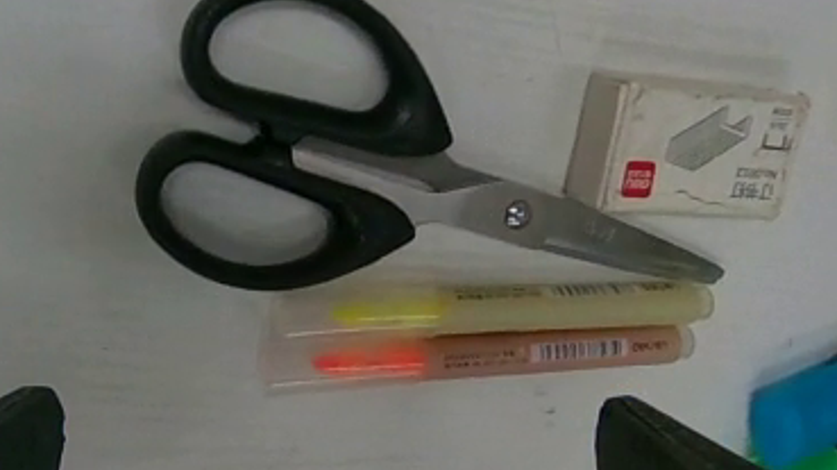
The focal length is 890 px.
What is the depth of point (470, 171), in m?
0.202
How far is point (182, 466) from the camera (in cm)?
21.1
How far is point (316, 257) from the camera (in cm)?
19.7
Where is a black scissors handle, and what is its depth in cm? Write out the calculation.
Position in the image: (407, 123)
Opposite edges: (183, 47), (426, 74)
Size in the image = √((426 - 183)² + (74 - 47)²) = 244 px
Physical size ≈ 5.0 cm
Depth = focal length × physical size / size in the image = 890 × 5.0 / 244 = 18.2 cm
